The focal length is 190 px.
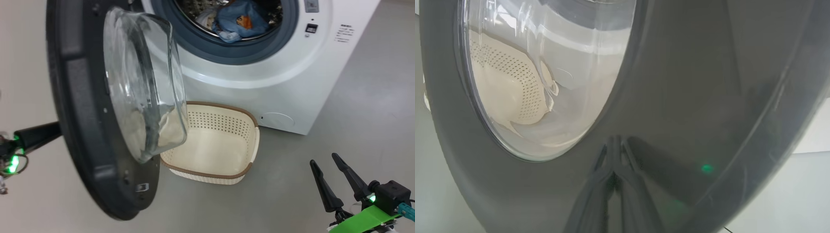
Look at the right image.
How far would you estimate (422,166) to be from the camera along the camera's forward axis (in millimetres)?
409

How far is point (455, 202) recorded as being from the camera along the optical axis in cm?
44.3

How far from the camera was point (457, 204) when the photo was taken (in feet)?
1.46

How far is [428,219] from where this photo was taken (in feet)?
1.30
